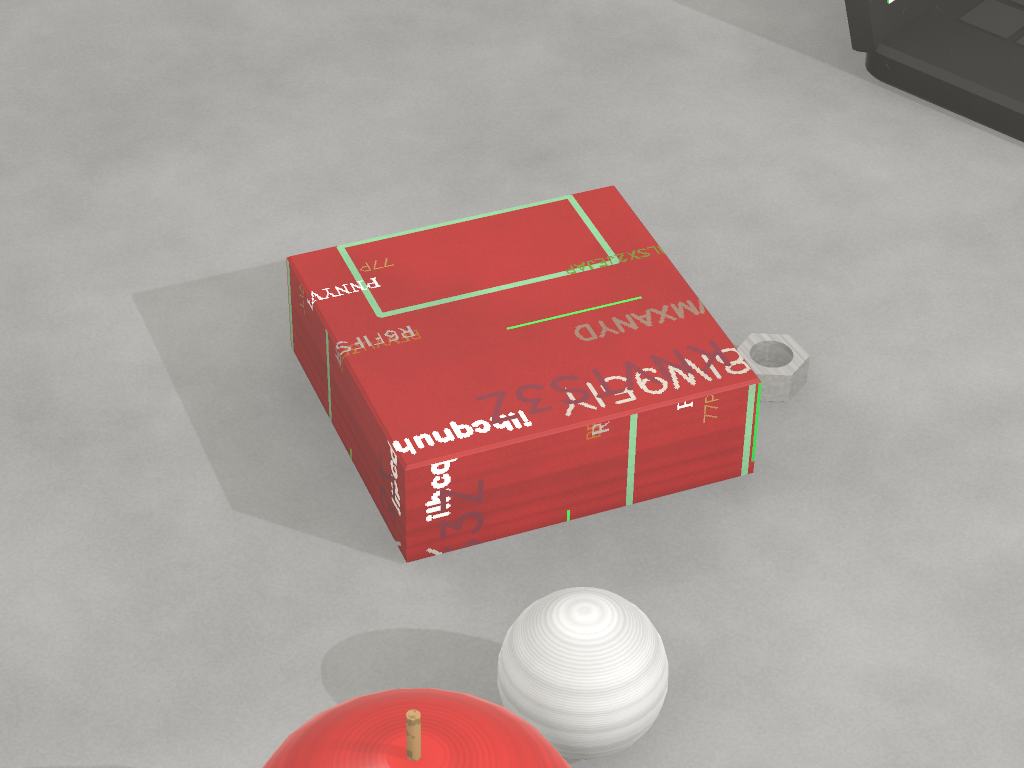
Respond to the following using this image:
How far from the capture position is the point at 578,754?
518mm

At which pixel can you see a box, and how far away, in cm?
[519, 370], 58.5 cm

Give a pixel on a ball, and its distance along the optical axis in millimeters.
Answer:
(584, 671), 508 millimeters

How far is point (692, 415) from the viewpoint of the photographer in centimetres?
58.2

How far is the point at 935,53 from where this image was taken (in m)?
0.725

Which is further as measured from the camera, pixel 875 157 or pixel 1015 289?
pixel 875 157

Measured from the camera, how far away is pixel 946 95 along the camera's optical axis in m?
0.720

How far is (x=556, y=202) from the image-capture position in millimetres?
637

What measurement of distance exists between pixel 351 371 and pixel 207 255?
3.83 inches

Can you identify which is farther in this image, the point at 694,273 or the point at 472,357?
the point at 694,273

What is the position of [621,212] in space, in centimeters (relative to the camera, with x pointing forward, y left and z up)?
(63.4, -2.7, 4.2)

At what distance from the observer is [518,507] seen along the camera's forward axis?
22.77 inches

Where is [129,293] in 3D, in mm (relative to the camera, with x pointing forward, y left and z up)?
(654, 97, 23)

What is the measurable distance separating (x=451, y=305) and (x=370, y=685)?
0.333 ft

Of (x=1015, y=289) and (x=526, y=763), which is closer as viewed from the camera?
(x=526, y=763)

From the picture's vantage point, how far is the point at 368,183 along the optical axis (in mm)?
693

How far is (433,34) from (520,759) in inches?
13.64

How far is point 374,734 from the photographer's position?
0.451 metres

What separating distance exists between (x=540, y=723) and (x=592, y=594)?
0.028 m
